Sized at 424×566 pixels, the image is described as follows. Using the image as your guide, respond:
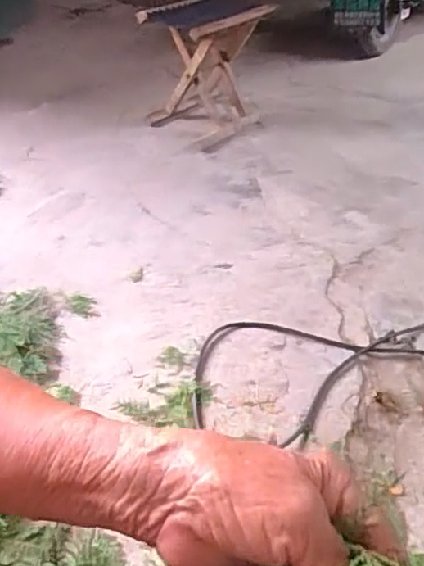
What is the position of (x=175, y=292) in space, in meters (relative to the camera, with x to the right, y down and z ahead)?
(-0.074, 0.018, 1.102)

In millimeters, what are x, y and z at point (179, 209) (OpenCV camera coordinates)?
(-86, -196, 1413)

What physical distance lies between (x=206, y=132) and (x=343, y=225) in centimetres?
49.6

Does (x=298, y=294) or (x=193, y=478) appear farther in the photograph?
(x=298, y=294)

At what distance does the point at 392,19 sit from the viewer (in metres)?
2.025

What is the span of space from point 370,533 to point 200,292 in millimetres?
867

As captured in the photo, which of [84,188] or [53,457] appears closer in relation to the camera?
[53,457]

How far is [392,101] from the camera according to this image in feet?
5.608

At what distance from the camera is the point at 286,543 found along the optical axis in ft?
0.754

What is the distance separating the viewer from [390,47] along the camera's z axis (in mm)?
2056

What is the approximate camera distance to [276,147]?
4.760 feet

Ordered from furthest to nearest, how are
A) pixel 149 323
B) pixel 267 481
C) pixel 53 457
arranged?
1. pixel 149 323
2. pixel 53 457
3. pixel 267 481

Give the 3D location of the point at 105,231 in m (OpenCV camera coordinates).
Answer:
(-0.276, -0.135, 1.380)

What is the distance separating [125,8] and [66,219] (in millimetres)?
1174

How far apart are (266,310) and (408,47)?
4.961 ft

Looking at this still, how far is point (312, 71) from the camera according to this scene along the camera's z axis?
1834 millimetres

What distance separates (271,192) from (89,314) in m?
0.564

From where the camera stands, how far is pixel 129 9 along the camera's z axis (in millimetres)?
2131

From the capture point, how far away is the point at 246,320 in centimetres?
105.0

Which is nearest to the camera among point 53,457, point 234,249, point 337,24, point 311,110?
point 53,457

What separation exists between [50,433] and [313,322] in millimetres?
837

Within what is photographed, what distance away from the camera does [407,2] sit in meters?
1.917

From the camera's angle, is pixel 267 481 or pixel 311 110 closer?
pixel 267 481
